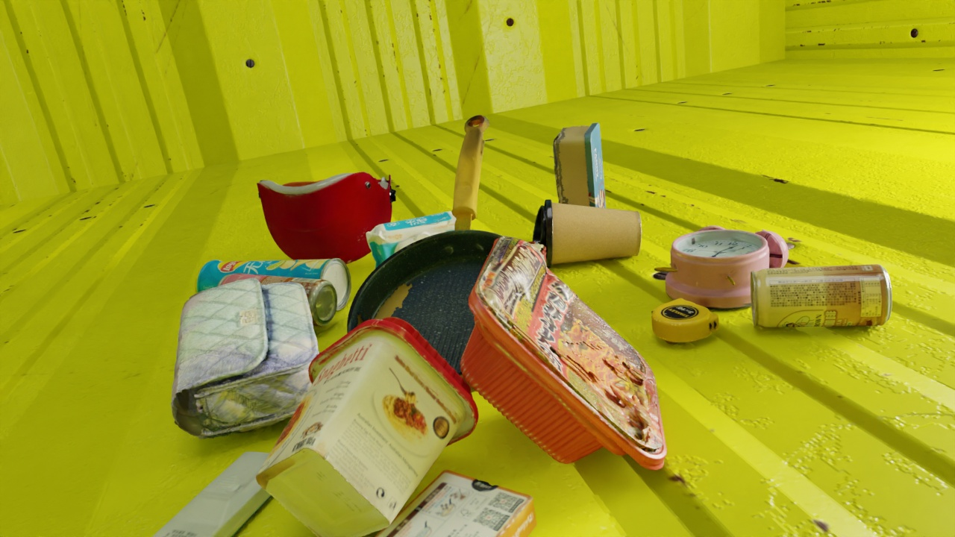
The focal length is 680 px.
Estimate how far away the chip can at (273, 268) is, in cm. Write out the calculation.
Edges: (202, 266), (351, 286)
Physical size across the line of sight ~ 20.5 cm
Size in the image = sqrt((351 - 202)**2 + (286 - 266)**2) = 150 px
Distance from the camera = focal length * physical size / size in the image = 680 * 20.5 / 150 = 92.9 cm
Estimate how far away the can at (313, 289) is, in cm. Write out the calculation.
Edges: (226, 276), (330, 321)
Physical size across the line of sight ~ 14.2 cm
Size in the image = sqrt((330 - 226)**2 + (321 - 276)**2) = 113 px
Distance from the camera = focal length * physical size / size in the image = 680 * 14.2 / 113 = 85.5 cm
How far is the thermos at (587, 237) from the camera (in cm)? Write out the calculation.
Edges: (533, 230), (640, 244)
Physical size across the line of sight ~ 14.6 cm
Size in the image = sqrt((640 - 533)**2 + (244 - 230)**2) = 108 px
Distance from the camera = focal length * physical size / size in the image = 680 * 14.6 / 108 = 91.9 cm
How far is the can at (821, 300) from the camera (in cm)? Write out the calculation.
Edges: (751, 298), (891, 295)
Physical size across the line of sight ~ 13.4 cm
Size in the image = sqrt((891 - 751)**2 + (298 - 295)**2) = 140 px
Distance from the camera = focal length * physical size / size in the image = 680 * 13.4 / 140 = 65.1 cm
